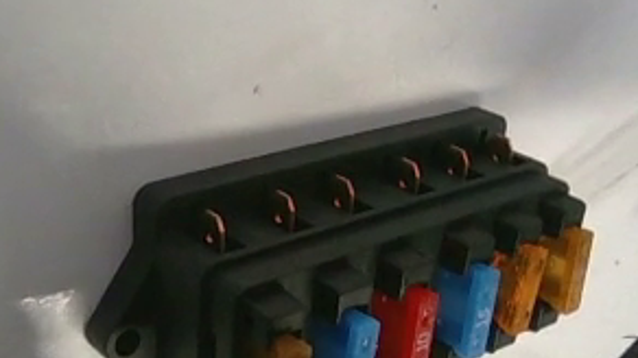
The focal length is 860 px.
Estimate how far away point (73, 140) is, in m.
0.141
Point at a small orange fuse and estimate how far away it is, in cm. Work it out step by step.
Pixel: (569, 263)
Endpoints: (557, 310), (570, 228)
Size in pixels = √((570 − 557)² + (310 − 228)²) = 83 px
Physical size ≈ 1.8 cm
Depth = focal length × physical size / size in pixels = 860 × 1.8 / 83 = 18.7 cm
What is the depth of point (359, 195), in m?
0.163
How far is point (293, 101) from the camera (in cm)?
16.5
